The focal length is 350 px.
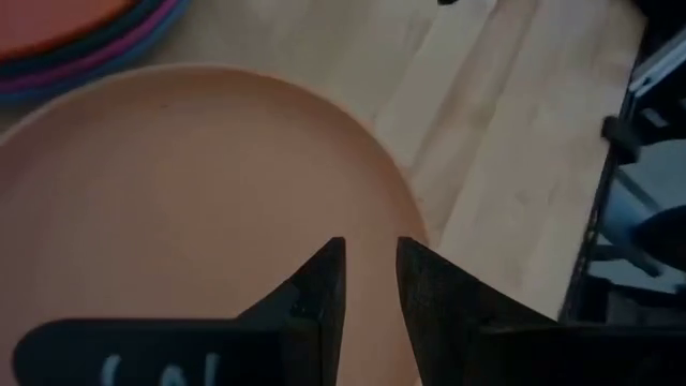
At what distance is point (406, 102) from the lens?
0.31m

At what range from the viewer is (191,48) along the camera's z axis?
0.23 m

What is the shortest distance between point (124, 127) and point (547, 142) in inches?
14.89

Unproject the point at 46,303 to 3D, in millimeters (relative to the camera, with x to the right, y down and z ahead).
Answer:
(-139, 50, 160)

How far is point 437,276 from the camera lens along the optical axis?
7.7cm

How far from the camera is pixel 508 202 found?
0.33 metres

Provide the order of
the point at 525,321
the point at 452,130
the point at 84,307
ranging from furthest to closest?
1. the point at 452,130
2. the point at 84,307
3. the point at 525,321

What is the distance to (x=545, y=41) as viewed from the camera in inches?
15.28

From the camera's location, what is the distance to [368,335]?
20.0 cm

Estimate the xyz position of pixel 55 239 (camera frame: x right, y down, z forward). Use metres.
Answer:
(-0.138, 0.021, 0.163)

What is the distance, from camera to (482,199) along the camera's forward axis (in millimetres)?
326

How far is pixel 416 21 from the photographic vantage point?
1.069ft

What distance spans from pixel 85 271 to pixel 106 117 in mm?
76

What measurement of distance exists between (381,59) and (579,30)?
0.29 metres

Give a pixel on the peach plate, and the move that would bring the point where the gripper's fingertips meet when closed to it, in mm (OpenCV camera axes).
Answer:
(193, 193), offset (-94, -21, 82)

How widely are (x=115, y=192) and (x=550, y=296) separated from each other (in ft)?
1.19

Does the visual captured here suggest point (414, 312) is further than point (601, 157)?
No

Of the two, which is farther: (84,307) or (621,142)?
(621,142)
